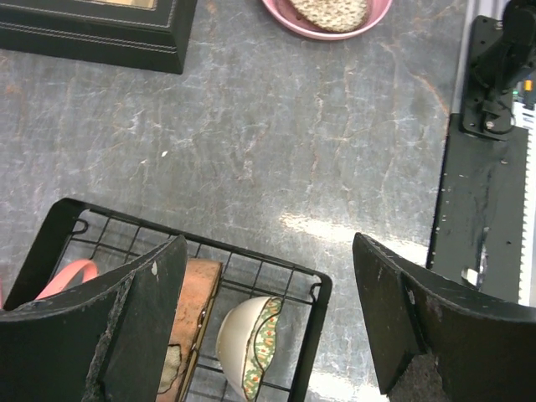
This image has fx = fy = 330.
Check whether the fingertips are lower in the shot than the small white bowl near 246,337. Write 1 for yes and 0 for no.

0

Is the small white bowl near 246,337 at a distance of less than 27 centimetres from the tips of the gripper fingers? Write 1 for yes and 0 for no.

1

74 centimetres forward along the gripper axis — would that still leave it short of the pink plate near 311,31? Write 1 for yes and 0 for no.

0

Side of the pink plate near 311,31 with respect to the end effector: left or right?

Right

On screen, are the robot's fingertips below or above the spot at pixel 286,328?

Above

